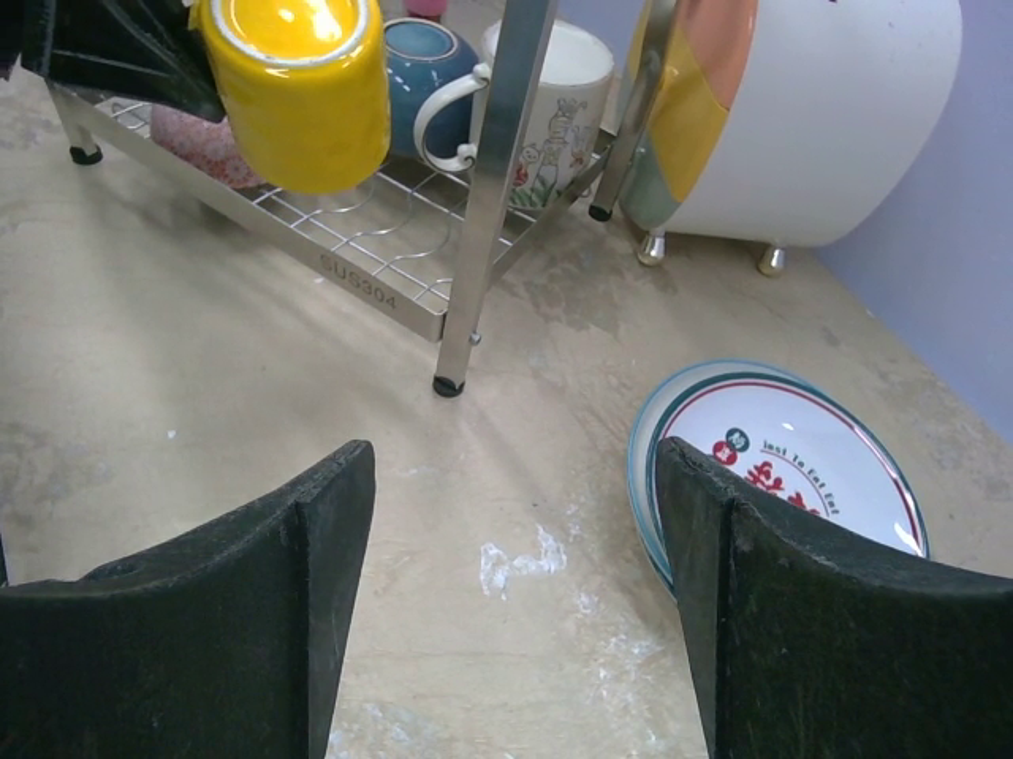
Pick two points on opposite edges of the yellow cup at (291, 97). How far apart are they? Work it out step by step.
True size ~ 7.9 cm
Edges: (222, 97), (386, 97)
Apparent size = 386 - 222 = 164 px
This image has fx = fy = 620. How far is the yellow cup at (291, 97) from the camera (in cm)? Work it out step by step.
Distance = focal length * true size / apparent size = 620 * 7.9 / 164 = 29.9 cm
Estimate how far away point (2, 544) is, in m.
0.344
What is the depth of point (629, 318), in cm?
53.4
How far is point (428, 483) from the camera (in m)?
0.414
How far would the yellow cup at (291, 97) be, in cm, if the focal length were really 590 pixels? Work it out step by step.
Distance = focal length * true size / apparent size = 590 * 7.9 / 164 = 28.4 cm
